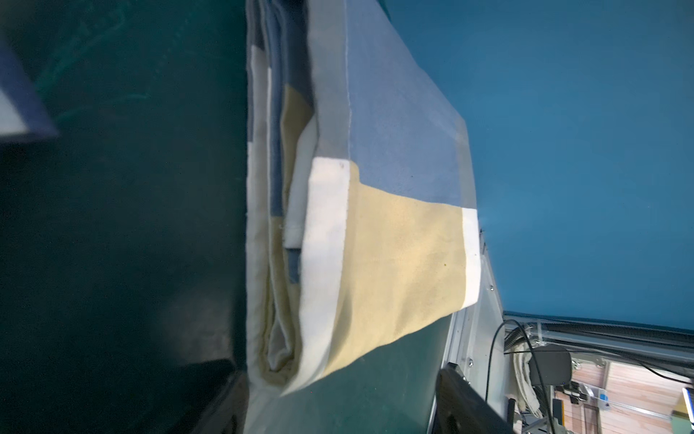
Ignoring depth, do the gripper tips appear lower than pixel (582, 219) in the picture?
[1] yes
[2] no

[1] yes

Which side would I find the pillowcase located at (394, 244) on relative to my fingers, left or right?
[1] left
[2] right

[2] right

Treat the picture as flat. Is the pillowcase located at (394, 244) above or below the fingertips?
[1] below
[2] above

[2] above

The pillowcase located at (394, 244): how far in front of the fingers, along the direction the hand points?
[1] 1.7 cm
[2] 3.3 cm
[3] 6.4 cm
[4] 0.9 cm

[3] 6.4 cm

